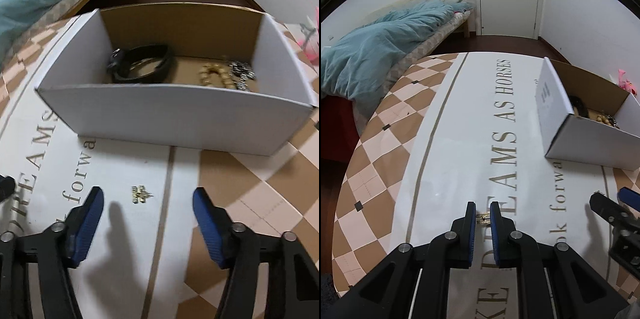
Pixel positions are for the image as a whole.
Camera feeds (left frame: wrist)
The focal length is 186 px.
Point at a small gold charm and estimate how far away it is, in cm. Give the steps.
Position in the image: (140, 195)
Edge pixels: (131, 195), (152, 193)
Size in pixels = √((152 - 131)² + (195 - 193)²) = 21 px
True size ≈ 1.5 cm
Depth = focal length × true size / size in pixels = 186 × 1.5 / 21 = 13.3 cm
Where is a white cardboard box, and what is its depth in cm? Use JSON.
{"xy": [179, 119], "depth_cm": 11.3}
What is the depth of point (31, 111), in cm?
20.1
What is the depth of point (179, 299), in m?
0.096
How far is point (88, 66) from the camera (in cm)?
16.4
